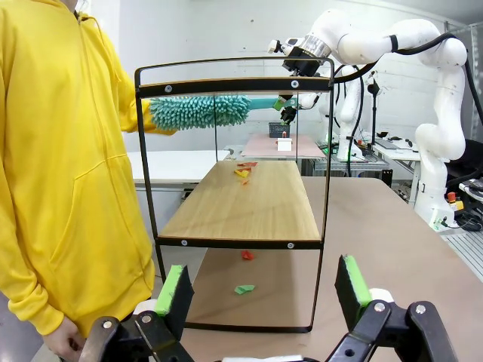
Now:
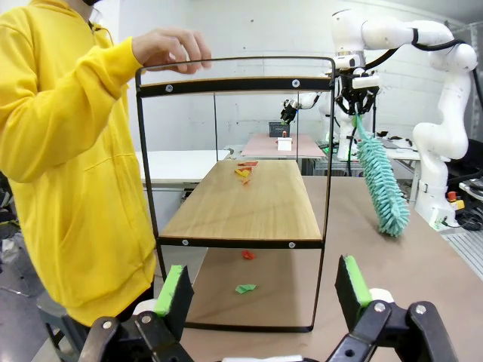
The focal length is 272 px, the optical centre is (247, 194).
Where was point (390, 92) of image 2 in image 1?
[390, 92]
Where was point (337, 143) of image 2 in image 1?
[337, 144]
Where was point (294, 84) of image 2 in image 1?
[293, 85]
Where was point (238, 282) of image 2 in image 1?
[237, 282]
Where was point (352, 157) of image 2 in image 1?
[352, 158]
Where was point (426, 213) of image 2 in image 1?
[425, 213]
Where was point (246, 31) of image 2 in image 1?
[246, 31]
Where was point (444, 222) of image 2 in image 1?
[443, 222]
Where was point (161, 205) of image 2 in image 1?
[161, 205]
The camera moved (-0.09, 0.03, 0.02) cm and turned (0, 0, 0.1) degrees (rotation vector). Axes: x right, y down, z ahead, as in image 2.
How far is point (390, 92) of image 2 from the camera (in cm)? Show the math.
In image 1: (390, 92)
Lens distortion: too large to triangulate
Estimated depth ~ 303.4 cm
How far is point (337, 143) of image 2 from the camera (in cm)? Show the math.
In image 1: (337, 144)
Lens distortion: too large to triangulate
Estimated depth ~ 206.0 cm
